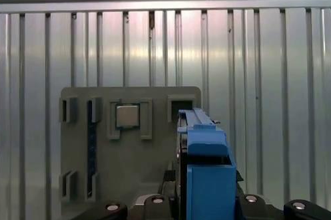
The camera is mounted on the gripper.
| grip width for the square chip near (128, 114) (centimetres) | 3.2 |
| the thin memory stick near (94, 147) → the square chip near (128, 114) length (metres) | 0.071 |
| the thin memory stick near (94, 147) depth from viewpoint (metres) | 0.385 |
